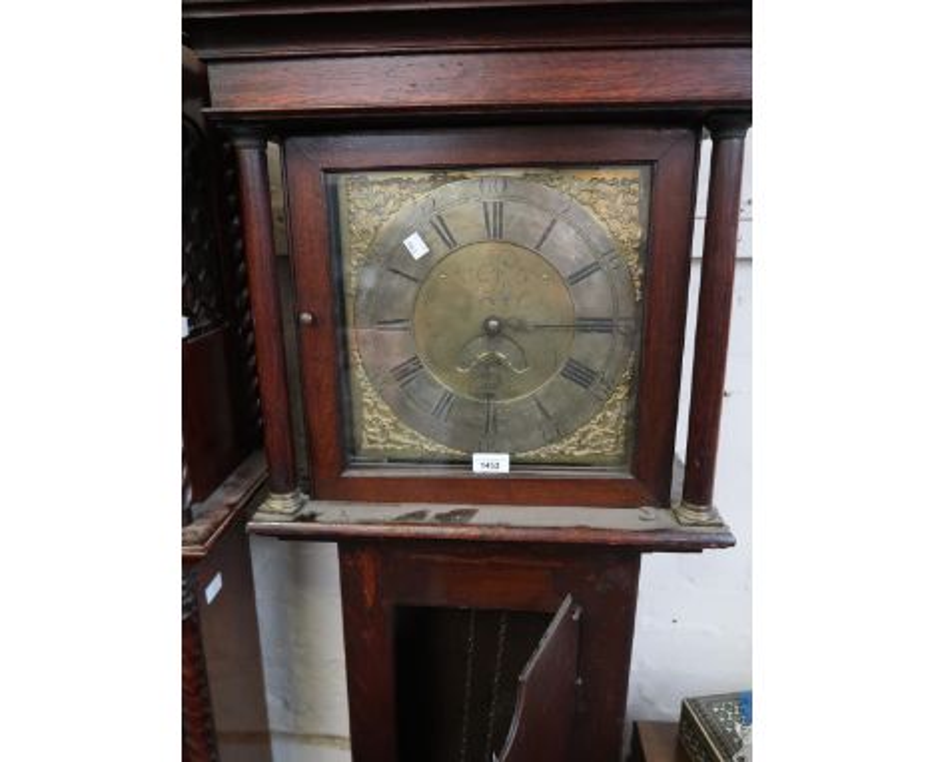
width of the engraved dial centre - 0.15 m
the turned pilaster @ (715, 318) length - 0.36 m
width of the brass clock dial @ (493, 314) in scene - 0.27 m
